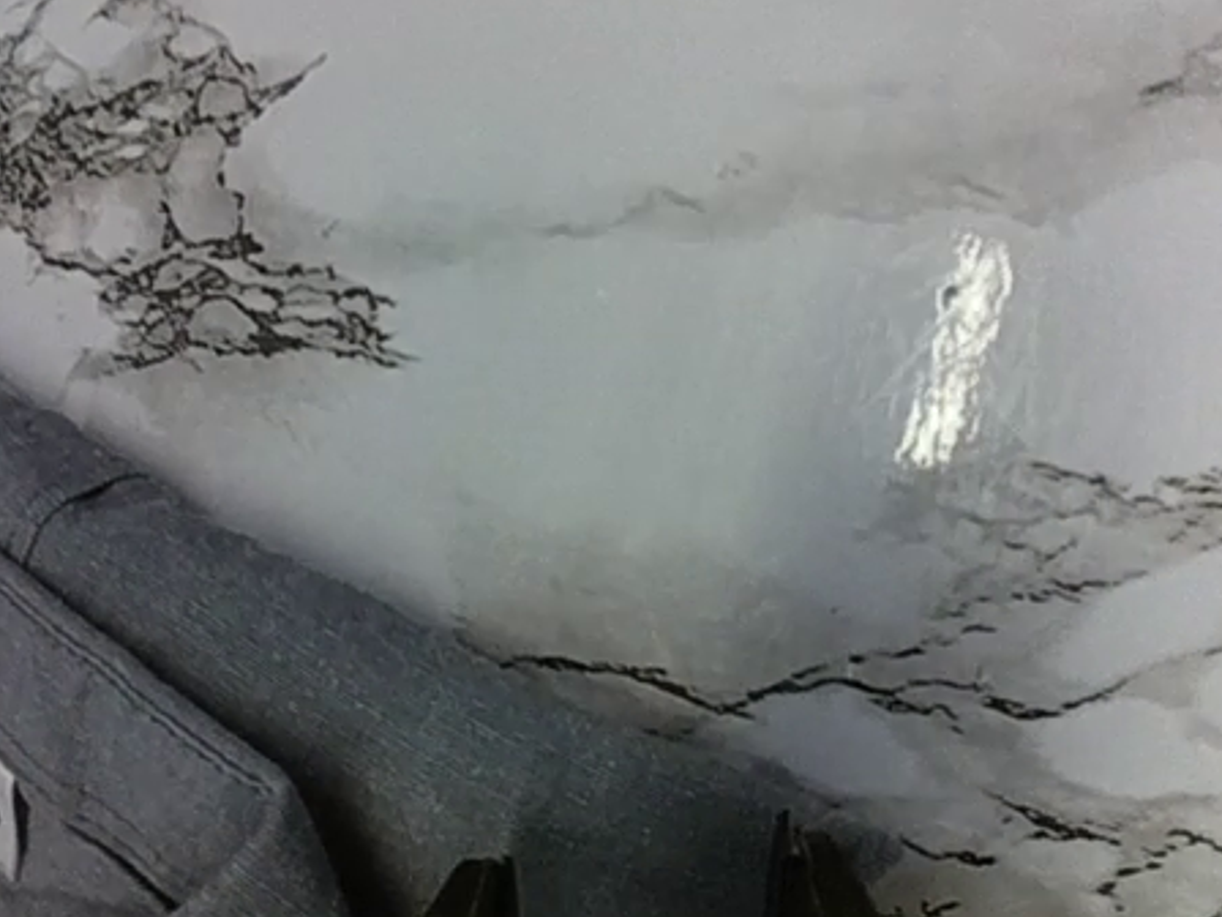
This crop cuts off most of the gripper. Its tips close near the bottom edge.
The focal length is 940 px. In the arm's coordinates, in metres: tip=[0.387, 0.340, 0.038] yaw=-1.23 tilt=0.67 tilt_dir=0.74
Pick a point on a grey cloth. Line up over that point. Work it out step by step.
Grey cloth: pixel (257, 760)
Going straight down, the gripper lands at: (631, 885)
Offset right in the picture ≈ -0.041 m
Offset up in the picture ≈ 0.014 m
Picture right, in the arm's axes = (cos(yaw), sin(yaw)) = (cos(-1.23), sin(-1.23)) = (0.334, -0.942)
Picture up, in the arm's axes = (-sin(yaw), cos(yaw)) = (0.942, 0.334)
Move = offset right * picture right + offset up * picture up = -0.041 * (0.334, -0.942) + 0.014 * (0.942, 0.334) = (-0.001, 0.043) m
Target = tip + move = (0.387, 0.340) + (-0.001, 0.043) = (0.386, 0.383) m
Length of the move = sqrt((-0.001)^2 + 0.043^2) = 0.043 m
Lined up to begin with (within 0.02 m)? 0.043 >= 0.02, so no
